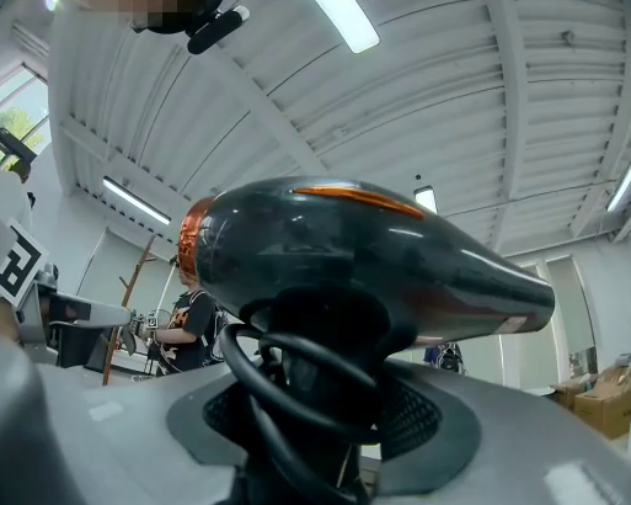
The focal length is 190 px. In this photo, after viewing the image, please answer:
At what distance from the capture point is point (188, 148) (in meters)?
1.679

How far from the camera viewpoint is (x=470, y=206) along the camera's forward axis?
194.3 centimetres

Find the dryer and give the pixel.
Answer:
(357, 258)

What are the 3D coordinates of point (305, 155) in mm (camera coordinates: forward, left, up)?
(1646, 95, 908)

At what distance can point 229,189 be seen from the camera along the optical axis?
2189 millimetres

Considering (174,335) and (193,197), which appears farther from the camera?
(193,197)

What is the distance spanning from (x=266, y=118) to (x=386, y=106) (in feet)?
3.215

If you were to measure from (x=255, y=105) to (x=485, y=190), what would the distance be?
8.400 feet

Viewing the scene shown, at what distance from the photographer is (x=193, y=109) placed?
1317 mm

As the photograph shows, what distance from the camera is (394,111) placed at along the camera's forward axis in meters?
1.273

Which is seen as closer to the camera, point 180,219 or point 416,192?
point 416,192

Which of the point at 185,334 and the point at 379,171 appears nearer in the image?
the point at 185,334

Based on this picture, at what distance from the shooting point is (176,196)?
231.1 cm

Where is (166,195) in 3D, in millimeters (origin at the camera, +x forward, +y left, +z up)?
(2286, 2195, 867)

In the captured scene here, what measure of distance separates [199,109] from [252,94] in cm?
59.3

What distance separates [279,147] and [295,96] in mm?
513

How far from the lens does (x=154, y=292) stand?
346.5 cm

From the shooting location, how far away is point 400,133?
142.9cm
